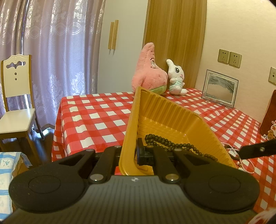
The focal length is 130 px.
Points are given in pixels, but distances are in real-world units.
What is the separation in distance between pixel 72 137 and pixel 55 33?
3.813 feet

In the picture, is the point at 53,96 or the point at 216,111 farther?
the point at 53,96

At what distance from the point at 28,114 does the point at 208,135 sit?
4.153 ft

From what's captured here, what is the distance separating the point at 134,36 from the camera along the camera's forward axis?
1.973 feet

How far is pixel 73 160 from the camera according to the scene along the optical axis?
0.234ft

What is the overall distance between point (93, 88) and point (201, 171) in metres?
1.36

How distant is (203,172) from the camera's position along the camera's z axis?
58 millimetres

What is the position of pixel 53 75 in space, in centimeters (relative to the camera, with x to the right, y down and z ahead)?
(-80.3, -33.7, 105.7)

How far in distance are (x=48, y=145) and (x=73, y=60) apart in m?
0.93

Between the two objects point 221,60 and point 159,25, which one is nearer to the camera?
point 159,25

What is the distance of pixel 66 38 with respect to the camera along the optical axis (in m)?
0.99

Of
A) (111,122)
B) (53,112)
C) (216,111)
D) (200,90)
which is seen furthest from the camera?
(53,112)

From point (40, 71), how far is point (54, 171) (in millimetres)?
1322

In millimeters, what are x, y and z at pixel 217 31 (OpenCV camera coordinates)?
(554, -524, 613)

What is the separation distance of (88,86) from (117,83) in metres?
0.61

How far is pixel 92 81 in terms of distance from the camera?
50.57 inches

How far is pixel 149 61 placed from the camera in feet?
1.67

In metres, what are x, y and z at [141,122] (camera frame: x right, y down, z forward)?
(0.017, 0.032, 0.307)

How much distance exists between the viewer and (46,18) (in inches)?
29.60

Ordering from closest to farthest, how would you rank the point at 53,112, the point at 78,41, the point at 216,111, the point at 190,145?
the point at 190,145 < the point at 216,111 < the point at 78,41 < the point at 53,112

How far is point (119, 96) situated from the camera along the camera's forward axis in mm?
537

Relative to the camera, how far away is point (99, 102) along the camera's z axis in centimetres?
45.1

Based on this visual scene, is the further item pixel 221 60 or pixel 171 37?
pixel 221 60
